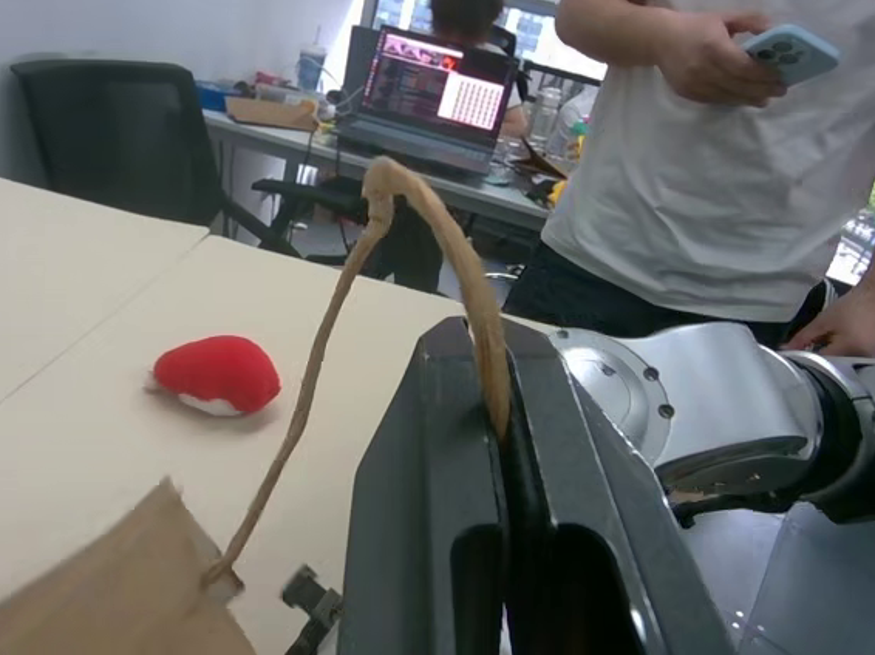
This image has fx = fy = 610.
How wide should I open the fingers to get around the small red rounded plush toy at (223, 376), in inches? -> 2.2 inches
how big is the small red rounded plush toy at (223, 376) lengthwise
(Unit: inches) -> It's 3.5 inches long.
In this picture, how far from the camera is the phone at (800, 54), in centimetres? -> Approximately 59.0 centimetres.
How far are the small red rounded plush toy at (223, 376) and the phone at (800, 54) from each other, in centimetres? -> Approximately 61.7 centimetres.
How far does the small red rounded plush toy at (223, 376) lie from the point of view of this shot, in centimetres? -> Depth: 42.6 centimetres.
